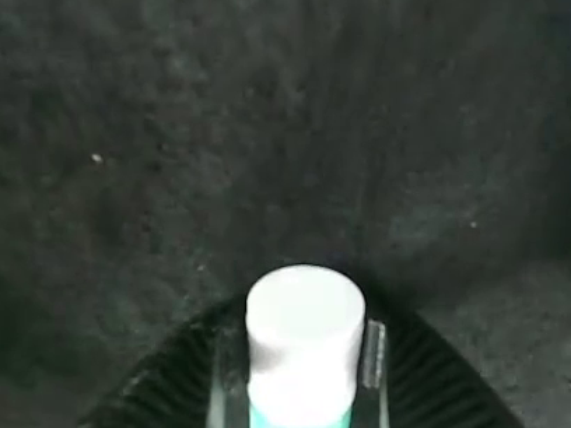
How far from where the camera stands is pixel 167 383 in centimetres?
10.4

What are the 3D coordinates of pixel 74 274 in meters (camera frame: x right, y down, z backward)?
(-0.040, 0.012, -0.127)

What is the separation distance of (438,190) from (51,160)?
0.065m

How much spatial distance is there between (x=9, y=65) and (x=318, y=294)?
6.1 cm

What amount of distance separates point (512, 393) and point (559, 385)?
1.0cm

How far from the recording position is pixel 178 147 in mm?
106

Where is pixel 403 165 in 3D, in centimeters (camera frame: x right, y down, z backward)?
(1.9, -0.8, -10.2)

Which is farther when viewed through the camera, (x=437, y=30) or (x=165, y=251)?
(x=165, y=251)

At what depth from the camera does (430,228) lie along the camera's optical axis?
0.362 ft

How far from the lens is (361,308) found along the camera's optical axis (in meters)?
0.115

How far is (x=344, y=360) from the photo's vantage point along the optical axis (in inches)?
4.60

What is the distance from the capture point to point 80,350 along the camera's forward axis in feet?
0.463

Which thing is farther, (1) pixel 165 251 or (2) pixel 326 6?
(1) pixel 165 251

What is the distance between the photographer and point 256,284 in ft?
0.392

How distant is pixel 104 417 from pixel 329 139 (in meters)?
0.054

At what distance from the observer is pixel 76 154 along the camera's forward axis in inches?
4.28

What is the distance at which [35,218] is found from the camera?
0.389ft

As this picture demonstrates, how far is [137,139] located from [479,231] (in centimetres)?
6.0

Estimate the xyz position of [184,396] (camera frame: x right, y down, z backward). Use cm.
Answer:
(-1.6, 2.9, -10.1)

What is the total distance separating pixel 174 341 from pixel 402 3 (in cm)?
6.9
